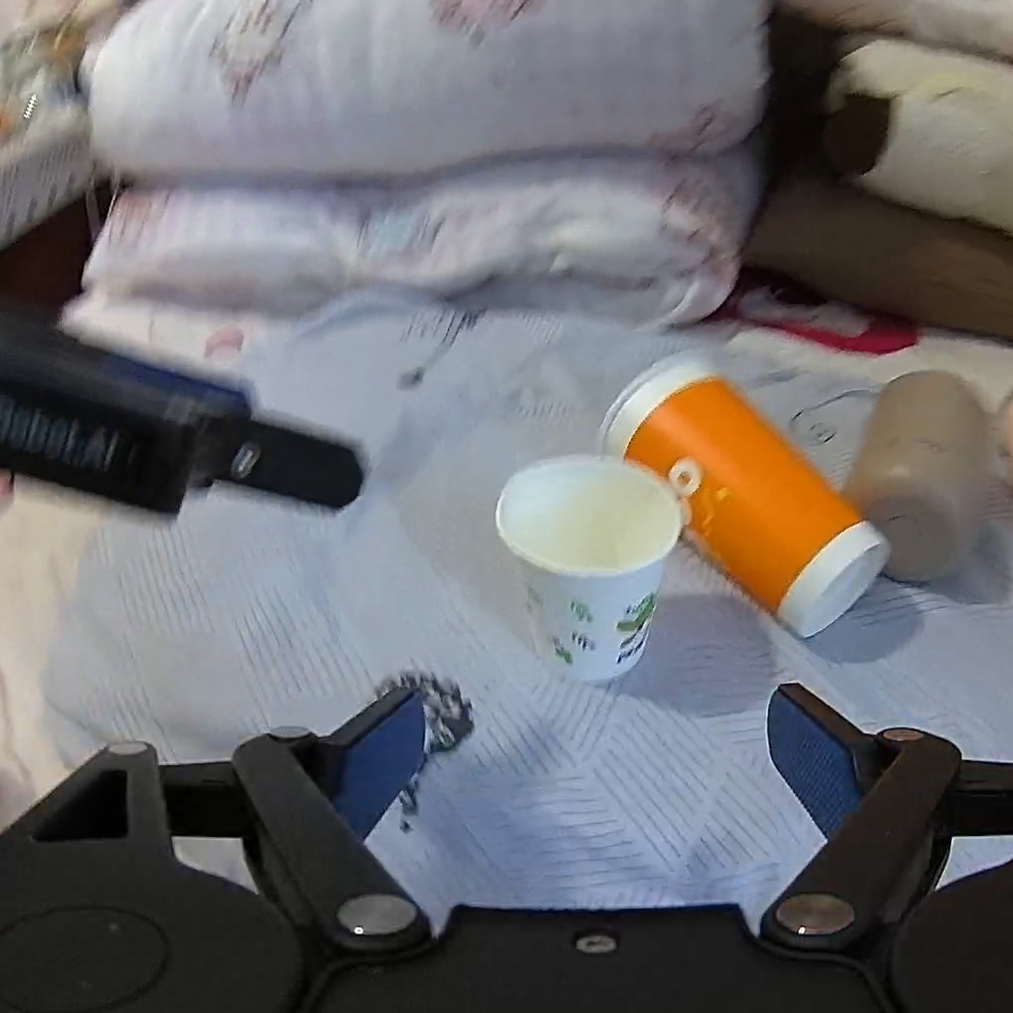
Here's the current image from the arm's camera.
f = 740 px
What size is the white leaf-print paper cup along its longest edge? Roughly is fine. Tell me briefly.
9 centimetres or so.
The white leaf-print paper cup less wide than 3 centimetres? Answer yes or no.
no
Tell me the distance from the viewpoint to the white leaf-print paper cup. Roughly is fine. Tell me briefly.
About 29 centimetres.
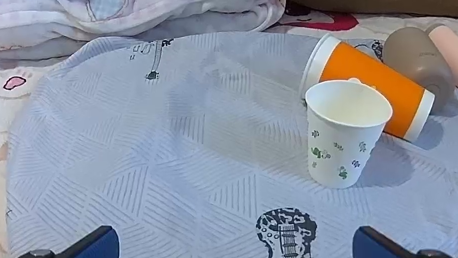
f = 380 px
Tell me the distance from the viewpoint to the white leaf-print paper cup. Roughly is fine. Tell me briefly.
About 30 centimetres.
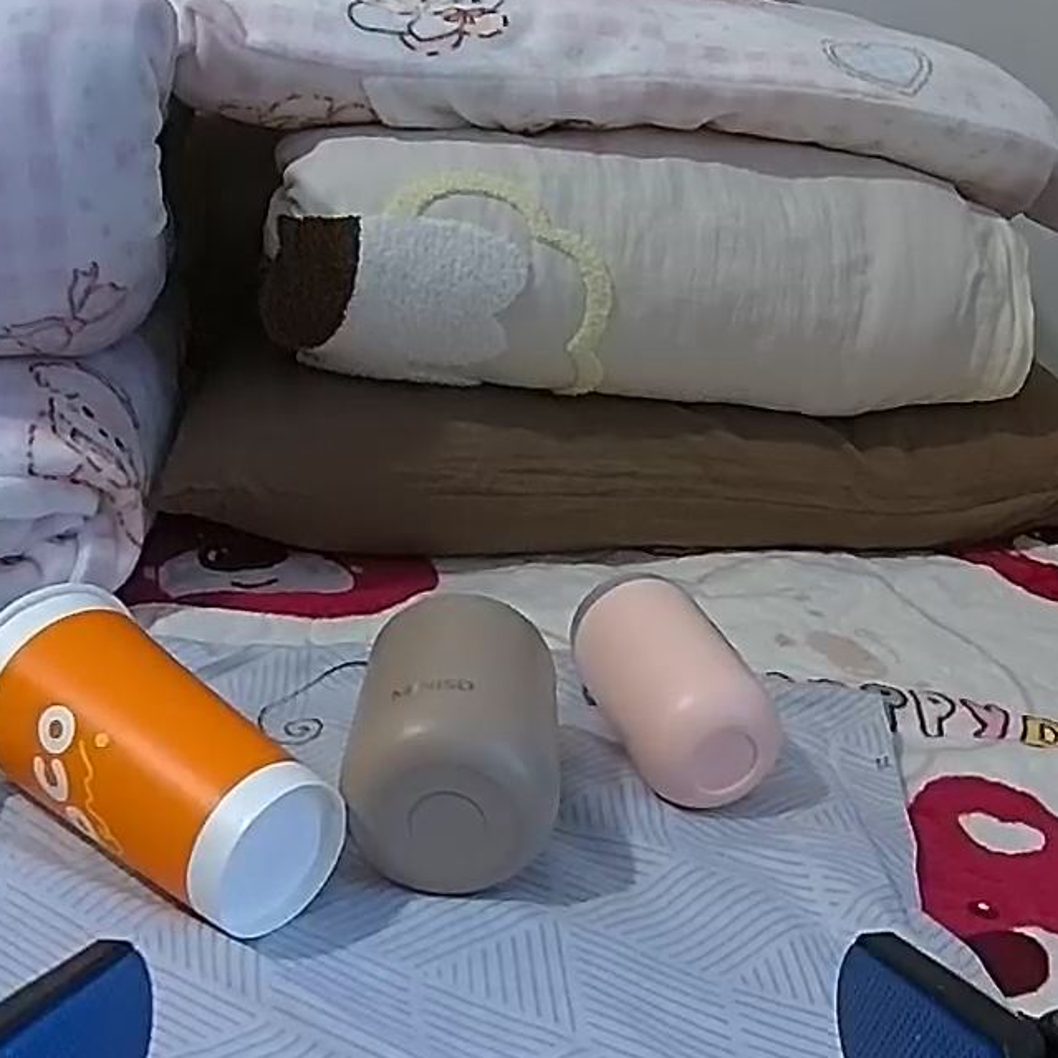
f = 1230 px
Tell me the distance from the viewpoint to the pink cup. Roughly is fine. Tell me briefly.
About 47 centimetres.
